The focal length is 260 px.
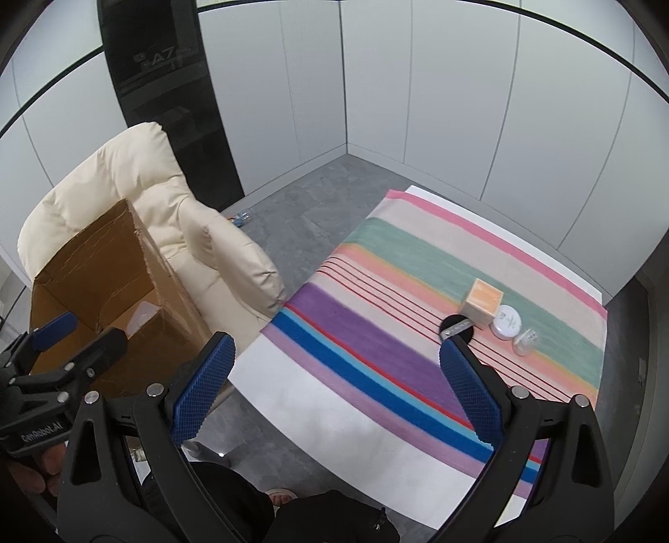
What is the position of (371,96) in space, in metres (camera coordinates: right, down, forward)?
(0.197, -0.897, 1.164)

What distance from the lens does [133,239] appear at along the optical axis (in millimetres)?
382

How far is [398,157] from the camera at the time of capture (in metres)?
1.325

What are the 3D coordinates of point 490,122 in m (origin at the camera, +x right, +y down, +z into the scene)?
(0.649, -0.593, 0.814)

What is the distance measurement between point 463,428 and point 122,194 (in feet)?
2.631

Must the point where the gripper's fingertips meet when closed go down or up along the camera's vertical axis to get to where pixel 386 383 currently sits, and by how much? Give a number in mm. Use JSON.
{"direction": "down", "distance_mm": 120}

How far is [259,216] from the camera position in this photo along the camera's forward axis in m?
1.247

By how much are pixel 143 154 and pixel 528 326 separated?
846 millimetres

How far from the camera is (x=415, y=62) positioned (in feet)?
2.818

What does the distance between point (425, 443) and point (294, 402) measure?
17.9 centimetres

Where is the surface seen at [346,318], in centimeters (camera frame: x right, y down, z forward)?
(1.7, 7.9, 37.1)

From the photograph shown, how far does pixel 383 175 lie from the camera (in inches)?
55.16

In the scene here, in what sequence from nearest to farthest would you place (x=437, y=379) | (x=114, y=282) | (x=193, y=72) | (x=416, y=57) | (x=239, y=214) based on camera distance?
(x=437, y=379) → (x=114, y=282) → (x=193, y=72) → (x=416, y=57) → (x=239, y=214)

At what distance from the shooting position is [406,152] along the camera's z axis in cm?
126.4

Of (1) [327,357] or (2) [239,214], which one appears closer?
(1) [327,357]

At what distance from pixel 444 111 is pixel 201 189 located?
1.158 m

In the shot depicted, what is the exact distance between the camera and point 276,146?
3.890 ft

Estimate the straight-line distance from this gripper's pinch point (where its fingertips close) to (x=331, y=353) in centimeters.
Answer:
22.7

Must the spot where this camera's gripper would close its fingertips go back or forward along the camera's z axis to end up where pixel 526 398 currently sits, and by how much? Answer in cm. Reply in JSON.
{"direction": "back", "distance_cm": 7.2}

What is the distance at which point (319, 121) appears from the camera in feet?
4.207

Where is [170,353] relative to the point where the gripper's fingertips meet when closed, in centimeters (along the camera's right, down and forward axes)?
(-18.0, 6.1, 9.8)

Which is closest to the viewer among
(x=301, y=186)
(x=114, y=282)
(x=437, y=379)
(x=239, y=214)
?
(x=437, y=379)

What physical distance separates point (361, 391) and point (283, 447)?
52.3 centimetres

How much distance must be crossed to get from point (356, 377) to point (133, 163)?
635mm

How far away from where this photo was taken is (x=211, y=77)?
0.732m

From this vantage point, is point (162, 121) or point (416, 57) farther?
point (416, 57)

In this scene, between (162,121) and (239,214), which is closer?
(162,121)
